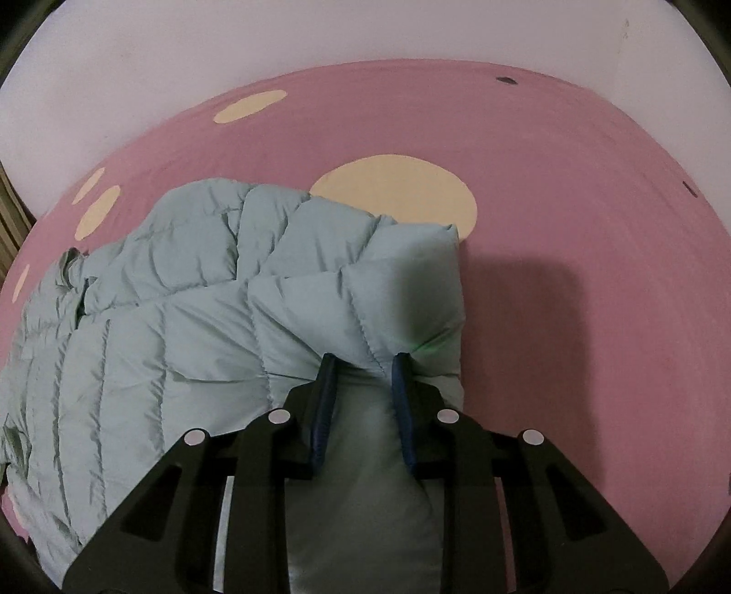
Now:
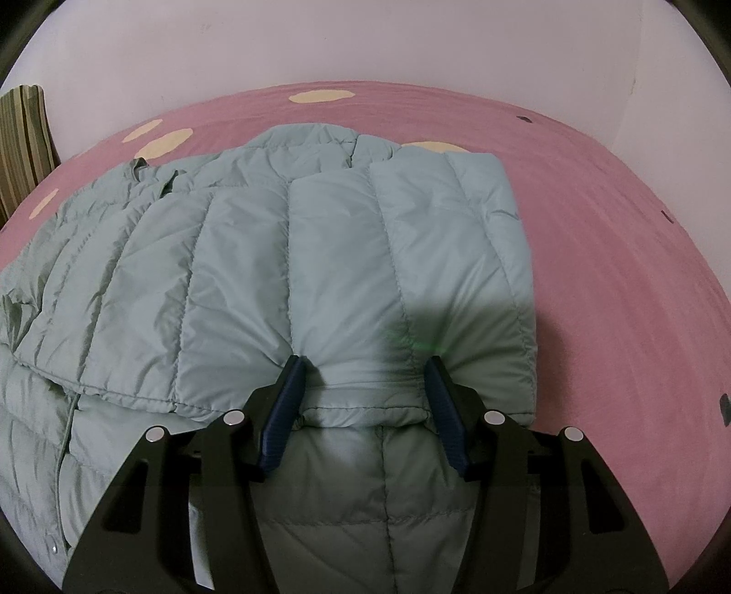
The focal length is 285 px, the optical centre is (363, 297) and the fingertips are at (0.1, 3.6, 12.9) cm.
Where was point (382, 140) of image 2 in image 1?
[275, 193]
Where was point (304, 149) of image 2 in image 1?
[189, 230]
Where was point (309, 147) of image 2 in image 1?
[193, 227]
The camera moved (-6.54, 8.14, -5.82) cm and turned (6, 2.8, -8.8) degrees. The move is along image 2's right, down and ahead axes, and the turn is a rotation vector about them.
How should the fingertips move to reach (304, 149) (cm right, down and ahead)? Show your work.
In image 1: (189, 230)
Lens distortion: too large to triangulate
Estimated depth ≈ 20.9 cm
Right of the camera ≈ -4.8 cm
Down from the camera ≈ -12.3 cm
From the fingertips = (right, down, depth) − fingertips = (-4.8, -12.3, 20.9) − (0.1, 3.6, 12.9) = (-4.9, -15.9, 8.0) cm
Would closing now pinch that exact spot? no
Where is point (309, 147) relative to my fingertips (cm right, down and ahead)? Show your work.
In image 1: (193, 227)
Lens distortion: too large to triangulate
Estimated depth ≈ 21.1 cm
Right of the camera ≈ -4.5 cm
Down from the camera ≈ -12.5 cm
From the fingertips = (right, down, depth) − fingertips = (-4.5, -12.5, 21.1) − (0.1, 3.6, 12.9) = (-4.6, -16.1, 8.2) cm
Would closing now pinch that exact spot? no
